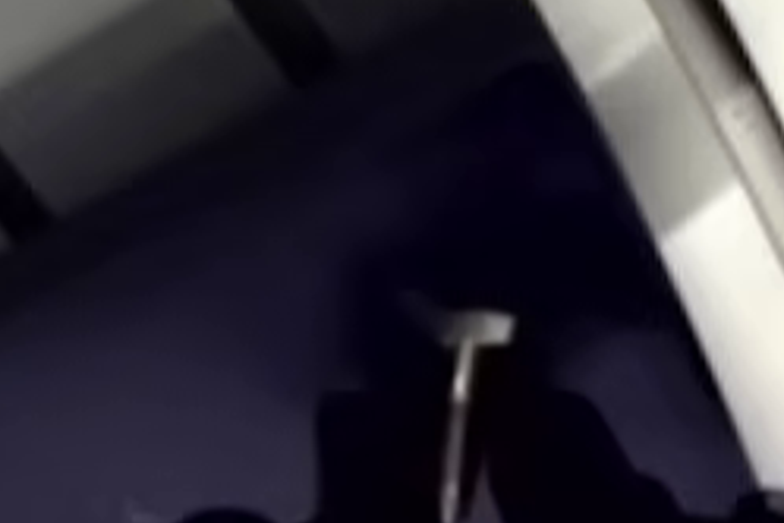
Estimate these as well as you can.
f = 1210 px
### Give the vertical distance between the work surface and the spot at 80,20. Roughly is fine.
about 0 cm

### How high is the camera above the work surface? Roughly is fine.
about 16 cm

